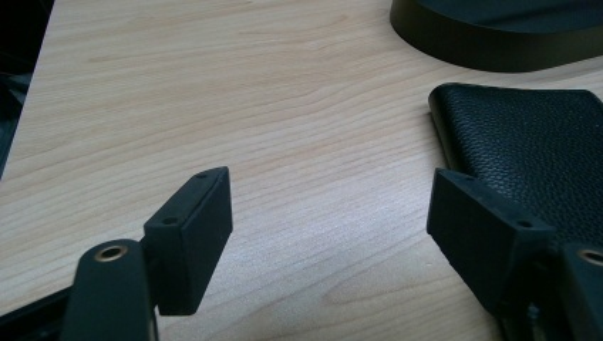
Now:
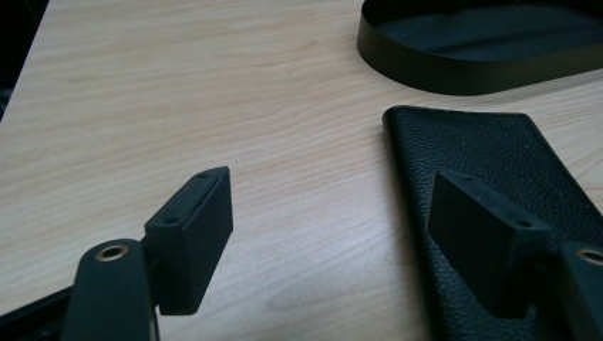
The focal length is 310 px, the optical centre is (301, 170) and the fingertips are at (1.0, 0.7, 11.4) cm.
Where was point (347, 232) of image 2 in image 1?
[402, 220]
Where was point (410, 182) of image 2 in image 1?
[471, 166]
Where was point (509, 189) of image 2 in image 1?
[584, 173]
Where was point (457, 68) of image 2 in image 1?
[508, 42]
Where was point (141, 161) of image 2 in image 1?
[173, 144]
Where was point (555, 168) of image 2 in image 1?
out of view
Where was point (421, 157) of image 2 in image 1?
[481, 138]
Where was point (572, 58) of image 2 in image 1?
out of view
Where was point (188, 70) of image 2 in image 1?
[213, 48]
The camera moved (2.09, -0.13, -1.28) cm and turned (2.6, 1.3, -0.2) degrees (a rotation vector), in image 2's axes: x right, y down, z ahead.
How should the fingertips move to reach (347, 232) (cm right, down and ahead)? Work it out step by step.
In image 1: (402, 220)
Lens distortion: small
Without the rotation = (402, 220) rotated by (-2.6, -1.3, 0.2) degrees = (395, 234)
Shift in x = 395 - 347 = 48 px
Pixels from centre = 395 - 301 = 94 px
Depth = (focal length * move right - pixels from centre * move ahead) / shift = (310 * 2.09 - 94 * (-1.28)) / 48 = (647.9 - (-120.32)) / 48 = 768.22 / 48 = 16.0 cm
Right of the camera = (x - centre x) * depth / focal length = (347 - 301) * 16.0 / 310 = 2.4 cm
Down from the camera = (y - centre y) * depth / focal length = (232 - 170) * 16.0 / 310 = 3.2 cm
From the fingertips = (right, down, depth) - fingertips = (2.4, 3.2, 16.0) - (1.0, 0.7, 11.4) = (1.4, 2.5, 4.6) cm
Would the fingertips close on that exact spot? no
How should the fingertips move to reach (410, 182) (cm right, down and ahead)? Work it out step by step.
In image 1: (471, 166)
Lens distortion: small
Without the rotation = (471, 166) rotated by (-2.6, -1.3, 0.2) degrees = (462, 181)
Shift in x = 462 - 410 = 52 px
Pixels from centre = 462 - 301 = 161 px
Depth = (focal length * move right - pixels from centre * move ahead) / shift = (310 * 2.09 - 161 * (-1.28)) / 52 = (647.9 - (-206.08)) / 52 = 853.98 / 52 = 16.4 cm
Right of the camera = (x - centre x) * depth / focal length = (410 - 301) * 16.4 / 310 = 5.8 cm
Down from the camera = (y - centre y) * depth / focal length = (182 - 170) * 16.4 / 310 = 0.6 cm
From the fingertips = (right, down, depth) - fingertips = (5.8, 0.6, 16.4) - (1.0, 0.7, 11.4) = (4.8, -0.1, 5.0) cm
Would the fingertips close on that exact spot? no
